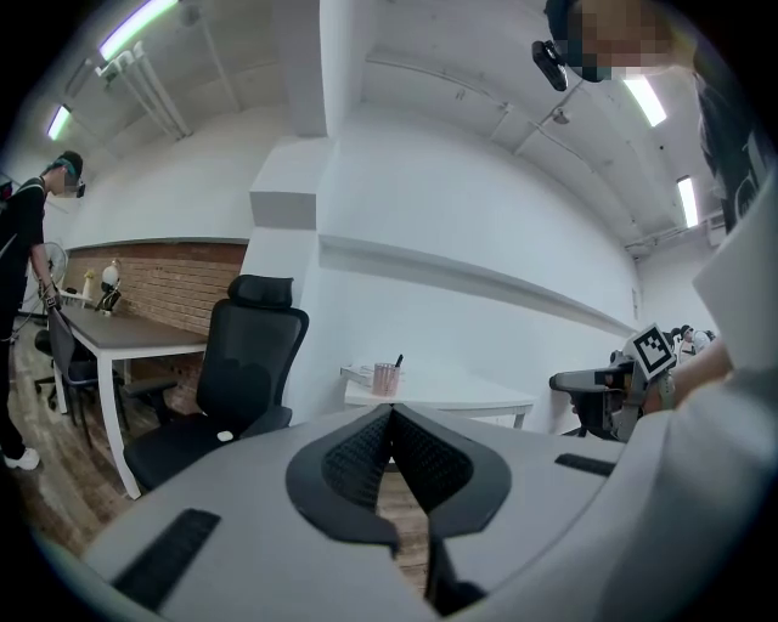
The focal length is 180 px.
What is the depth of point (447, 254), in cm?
112.0
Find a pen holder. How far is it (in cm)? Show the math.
Location: (384, 374)
Opposite edges: (384, 395), (388, 363)
Apparent span = sqrt((388 - 384)**2 + (395 - 363)**2) = 32 px
True span ~ 10.1 cm
Depth = focal length * true span / apparent span = 180 * 10.1 / 32 = 56.8 cm
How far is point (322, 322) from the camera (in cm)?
109.4
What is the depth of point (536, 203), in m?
1.401
